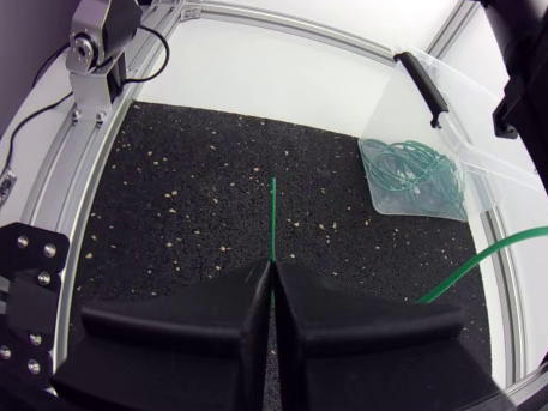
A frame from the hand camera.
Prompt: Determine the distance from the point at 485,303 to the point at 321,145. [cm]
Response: about 39.4 centimetres

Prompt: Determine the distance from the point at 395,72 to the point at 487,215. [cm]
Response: about 38.7 centimetres

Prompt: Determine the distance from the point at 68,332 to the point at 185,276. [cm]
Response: about 14.4 centimetres

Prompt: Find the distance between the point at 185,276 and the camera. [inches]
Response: about 10.2 inches

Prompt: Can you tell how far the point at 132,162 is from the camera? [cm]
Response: about 29.8 centimetres

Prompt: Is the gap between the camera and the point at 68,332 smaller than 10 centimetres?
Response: no

